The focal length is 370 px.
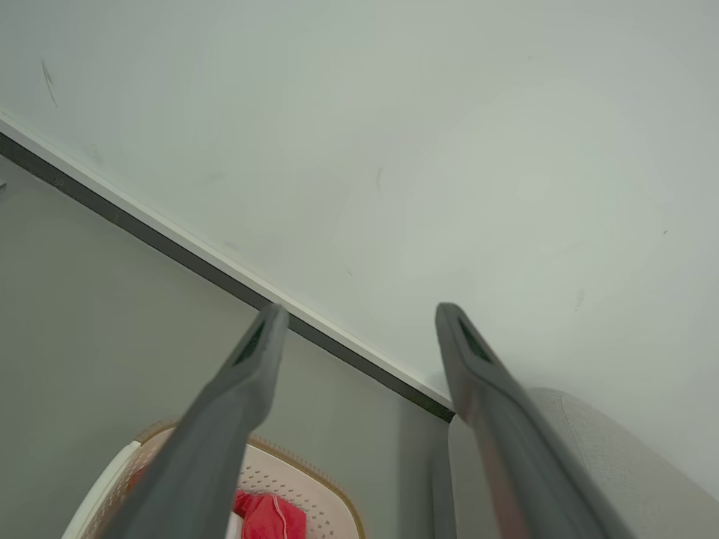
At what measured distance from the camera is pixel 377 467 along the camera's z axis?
68.0 cm

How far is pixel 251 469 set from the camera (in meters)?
0.432

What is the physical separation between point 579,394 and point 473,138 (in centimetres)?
63.9

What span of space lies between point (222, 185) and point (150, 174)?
0.123 metres

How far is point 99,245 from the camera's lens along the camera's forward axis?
0.604 meters

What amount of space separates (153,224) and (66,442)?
0.369 meters

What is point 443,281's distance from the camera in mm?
671

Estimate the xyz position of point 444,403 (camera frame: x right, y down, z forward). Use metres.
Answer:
(0.202, 0.320, 0.855)

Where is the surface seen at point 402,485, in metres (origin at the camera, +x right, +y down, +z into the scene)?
(0.084, 0.422, 0.690)

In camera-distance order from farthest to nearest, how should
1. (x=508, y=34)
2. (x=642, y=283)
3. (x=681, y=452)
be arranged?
(x=681, y=452), (x=642, y=283), (x=508, y=34)

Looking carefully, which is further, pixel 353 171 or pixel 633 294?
pixel 633 294

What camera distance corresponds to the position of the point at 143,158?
58.1cm

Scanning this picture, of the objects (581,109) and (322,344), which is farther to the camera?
(322,344)

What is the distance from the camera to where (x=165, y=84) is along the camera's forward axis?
1.695ft

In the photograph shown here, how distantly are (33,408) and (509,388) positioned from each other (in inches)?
21.93

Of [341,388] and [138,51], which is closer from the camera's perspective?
[138,51]

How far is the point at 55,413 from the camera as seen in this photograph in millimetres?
419

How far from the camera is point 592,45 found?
0.454m

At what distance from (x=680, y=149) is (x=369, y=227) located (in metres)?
0.458

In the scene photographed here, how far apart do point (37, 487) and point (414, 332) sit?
2.011ft

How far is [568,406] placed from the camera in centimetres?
59.8

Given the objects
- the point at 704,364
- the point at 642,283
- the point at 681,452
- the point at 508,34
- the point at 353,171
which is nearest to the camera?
the point at 508,34

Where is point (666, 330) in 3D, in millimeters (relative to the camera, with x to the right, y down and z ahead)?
(589, 117, 686)
